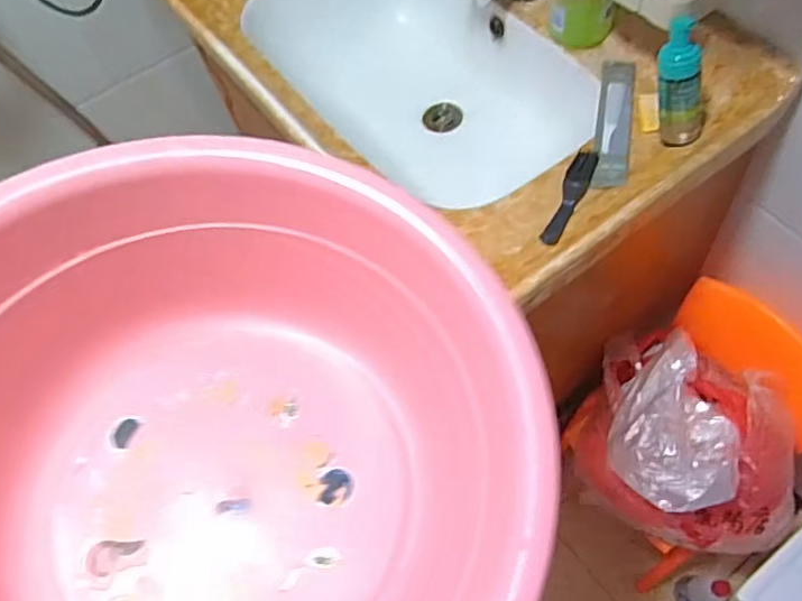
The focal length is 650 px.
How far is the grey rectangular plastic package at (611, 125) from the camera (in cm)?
83.5
